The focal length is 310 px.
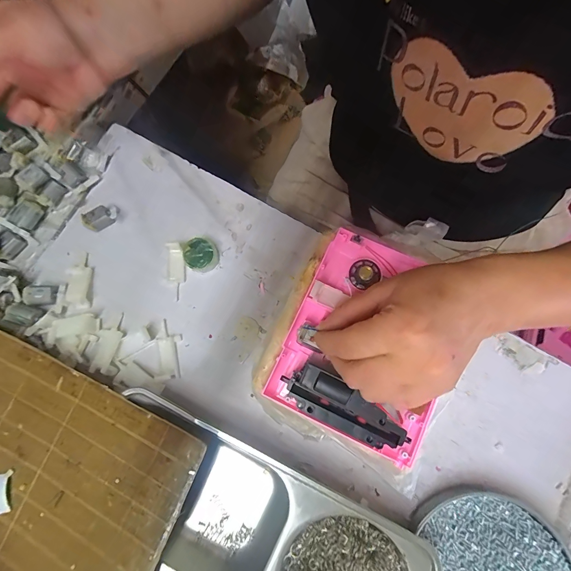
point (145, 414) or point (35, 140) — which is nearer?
point (145, 414)

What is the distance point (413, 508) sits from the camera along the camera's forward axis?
0.859 ft

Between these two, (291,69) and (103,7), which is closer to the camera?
(103,7)

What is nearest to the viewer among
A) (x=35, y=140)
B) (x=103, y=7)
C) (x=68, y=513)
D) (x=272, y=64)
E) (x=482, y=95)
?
(x=482, y=95)

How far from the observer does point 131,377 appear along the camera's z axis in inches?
11.46

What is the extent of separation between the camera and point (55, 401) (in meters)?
0.257

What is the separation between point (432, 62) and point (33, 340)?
39.8cm

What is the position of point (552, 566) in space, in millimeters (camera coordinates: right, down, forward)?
(213, 224, 234)

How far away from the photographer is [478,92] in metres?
0.191

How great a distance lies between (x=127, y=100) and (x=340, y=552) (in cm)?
51.0

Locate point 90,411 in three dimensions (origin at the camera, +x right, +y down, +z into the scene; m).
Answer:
(-0.160, 0.103, 0.250)

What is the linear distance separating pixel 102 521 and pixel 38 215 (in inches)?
11.79

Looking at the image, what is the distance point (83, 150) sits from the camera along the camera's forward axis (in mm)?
351

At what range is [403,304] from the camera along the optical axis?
189 mm

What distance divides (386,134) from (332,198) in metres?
0.123

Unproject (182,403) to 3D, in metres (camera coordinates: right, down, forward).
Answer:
(-0.098, 0.113, 0.289)

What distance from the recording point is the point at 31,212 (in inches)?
12.81

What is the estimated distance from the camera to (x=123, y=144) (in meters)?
0.358

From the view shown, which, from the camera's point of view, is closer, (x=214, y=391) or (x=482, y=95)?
(x=482, y=95)

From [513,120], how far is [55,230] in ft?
1.366

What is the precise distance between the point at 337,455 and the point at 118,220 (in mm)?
326

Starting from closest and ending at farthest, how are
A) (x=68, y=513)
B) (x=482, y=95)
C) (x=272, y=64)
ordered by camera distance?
(x=482, y=95)
(x=68, y=513)
(x=272, y=64)

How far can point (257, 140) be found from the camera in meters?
0.936
